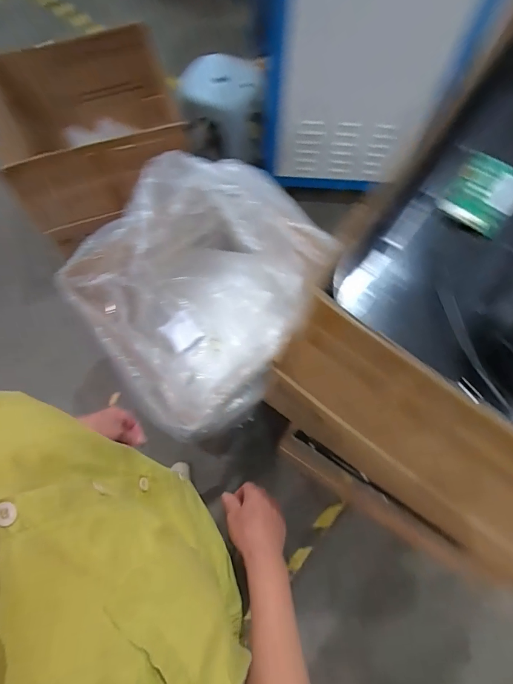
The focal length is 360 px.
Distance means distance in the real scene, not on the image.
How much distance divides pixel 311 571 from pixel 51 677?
1.179 meters

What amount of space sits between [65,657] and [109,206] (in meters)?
1.327

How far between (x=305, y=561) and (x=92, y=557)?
114.7 centimetres

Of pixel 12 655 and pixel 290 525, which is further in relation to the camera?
pixel 290 525

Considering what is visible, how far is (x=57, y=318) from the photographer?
4.984 ft

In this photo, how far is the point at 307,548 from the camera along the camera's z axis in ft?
3.878

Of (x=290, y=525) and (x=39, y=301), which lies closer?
(x=290, y=525)

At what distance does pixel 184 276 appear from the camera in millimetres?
1176

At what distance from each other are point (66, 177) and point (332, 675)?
166.9 centimetres

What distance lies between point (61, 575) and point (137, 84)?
1.725 meters

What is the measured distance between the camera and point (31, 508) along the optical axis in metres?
0.206

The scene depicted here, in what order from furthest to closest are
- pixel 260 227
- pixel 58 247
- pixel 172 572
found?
pixel 58 247 > pixel 260 227 > pixel 172 572

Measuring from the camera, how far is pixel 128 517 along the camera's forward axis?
0.834 feet

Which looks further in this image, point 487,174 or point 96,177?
point 96,177

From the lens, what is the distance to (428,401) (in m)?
0.281

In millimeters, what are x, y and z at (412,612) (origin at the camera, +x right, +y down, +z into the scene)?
(544, 945, 1264)

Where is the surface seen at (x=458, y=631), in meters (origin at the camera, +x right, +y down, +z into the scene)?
(0.670, 0.957, 1.200)

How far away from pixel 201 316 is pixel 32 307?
800 mm

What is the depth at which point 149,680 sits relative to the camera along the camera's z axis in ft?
0.585

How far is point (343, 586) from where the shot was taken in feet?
3.676

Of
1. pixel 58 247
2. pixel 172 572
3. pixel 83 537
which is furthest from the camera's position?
pixel 58 247

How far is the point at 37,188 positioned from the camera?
3.872ft

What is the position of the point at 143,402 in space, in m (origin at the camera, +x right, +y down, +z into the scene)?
(-0.240, 0.128, 0.769)
